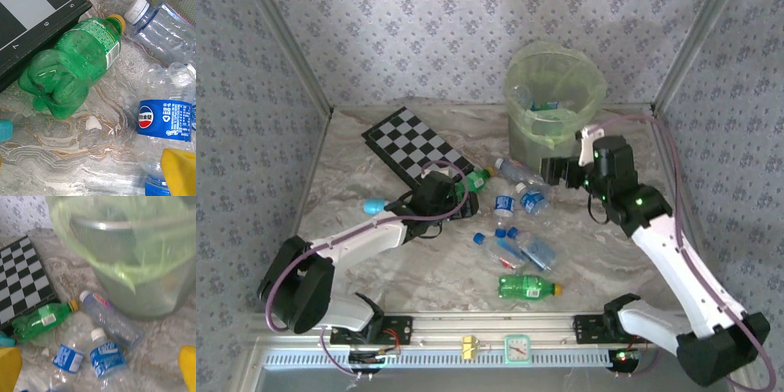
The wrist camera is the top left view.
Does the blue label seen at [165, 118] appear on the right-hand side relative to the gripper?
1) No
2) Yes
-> 2)
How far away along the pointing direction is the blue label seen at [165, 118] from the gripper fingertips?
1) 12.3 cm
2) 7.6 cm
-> 2)
